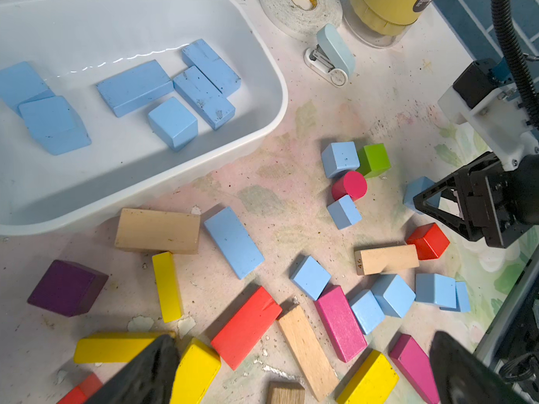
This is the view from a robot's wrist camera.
**Sweeping the wooden block at <293, 322> closer to the purple cube at <69, 287>: fingers go on which side of the wooden block at <293, 322>, right or left, in the camera view?
[1] left
[2] right**
2

**In the camera image, which one lacks the other on its left side: the purple cube at <69, 287> or the wooden block at <293, 322>?
[1] the purple cube
[2] the wooden block**
1

**Suppose the white tray at <84, 34> and a cup placed at the exact middle of the image trade positions. Which way does the cup travel, left or right?
[1] left
[2] right**
1

